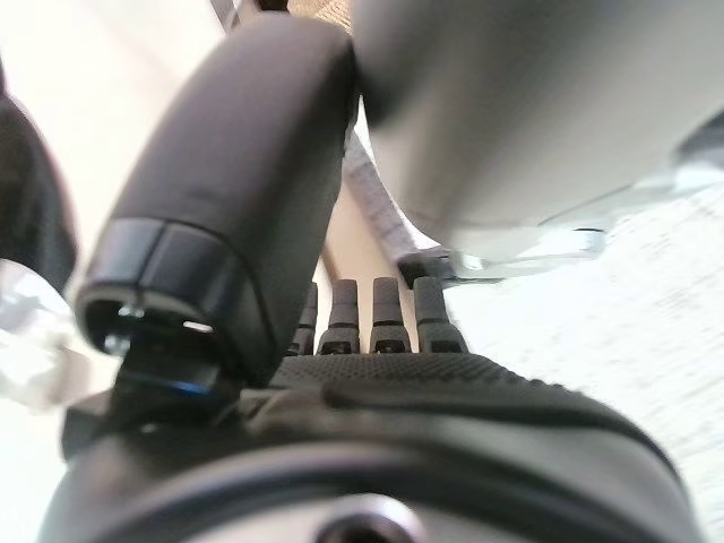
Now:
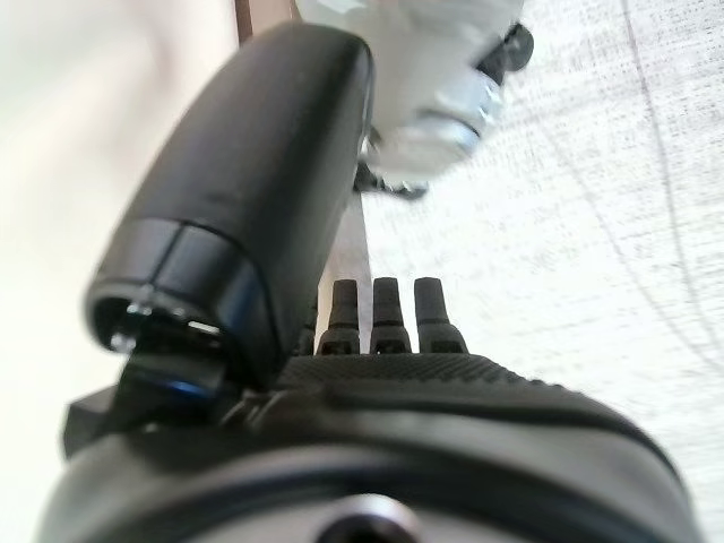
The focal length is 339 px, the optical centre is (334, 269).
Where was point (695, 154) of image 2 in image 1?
out of view
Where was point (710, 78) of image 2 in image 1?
out of view
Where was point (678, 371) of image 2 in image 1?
out of view
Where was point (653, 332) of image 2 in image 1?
out of view
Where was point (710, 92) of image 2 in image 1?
out of view
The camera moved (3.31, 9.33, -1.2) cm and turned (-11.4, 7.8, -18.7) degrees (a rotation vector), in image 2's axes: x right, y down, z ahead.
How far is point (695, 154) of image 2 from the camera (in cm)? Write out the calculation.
Match in image 1: out of view, so can't triangulate
Estimated depth ≈ 61.1 cm
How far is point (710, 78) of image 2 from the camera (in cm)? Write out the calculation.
Match in image 1: out of view, so can't triangulate
Estimated depth ≈ 60.0 cm
